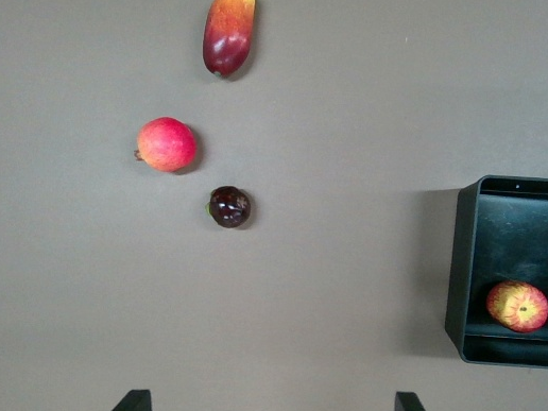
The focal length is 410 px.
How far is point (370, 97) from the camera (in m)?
0.602
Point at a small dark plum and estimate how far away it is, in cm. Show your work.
Location: (227, 205)
Edges: (213, 190), (245, 222)
Apparent span = √((245 − 213)² + (222 − 190)²) = 45 px
Real span ≈ 6.3 cm
Distance = focal length × real span ÷ apparent span = 410 × 6.3 ÷ 45 = 57.4 cm
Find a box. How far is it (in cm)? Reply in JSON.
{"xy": [509, 237], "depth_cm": 61.3}
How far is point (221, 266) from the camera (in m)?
0.643
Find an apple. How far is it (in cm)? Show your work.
Location: (515, 303)
Edges: (507, 327), (528, 283)
Apparent span = √((528 − 507)² + (327 − 283)²) = 49 px
Real span ≈ 6.7 cm
Distance = focal length × real span ÷ apparent span = 410 × 6.7 ÷ 49 = 56.1 cm
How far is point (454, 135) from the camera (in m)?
0.601
